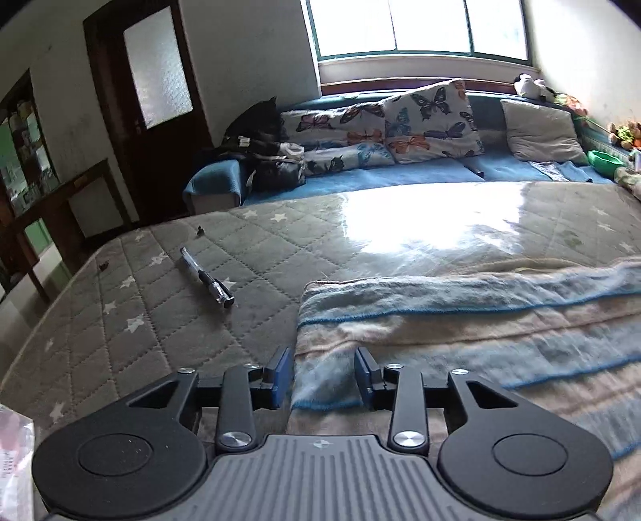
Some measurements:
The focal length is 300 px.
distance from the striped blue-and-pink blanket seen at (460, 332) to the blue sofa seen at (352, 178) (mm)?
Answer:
1028
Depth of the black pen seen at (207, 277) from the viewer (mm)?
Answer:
283
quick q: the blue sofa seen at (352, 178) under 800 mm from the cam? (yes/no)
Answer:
no
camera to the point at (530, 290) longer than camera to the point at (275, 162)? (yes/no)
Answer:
no
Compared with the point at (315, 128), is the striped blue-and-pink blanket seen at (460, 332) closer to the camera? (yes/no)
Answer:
yes
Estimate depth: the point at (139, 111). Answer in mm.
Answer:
1614
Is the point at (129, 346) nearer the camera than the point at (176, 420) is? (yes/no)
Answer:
no
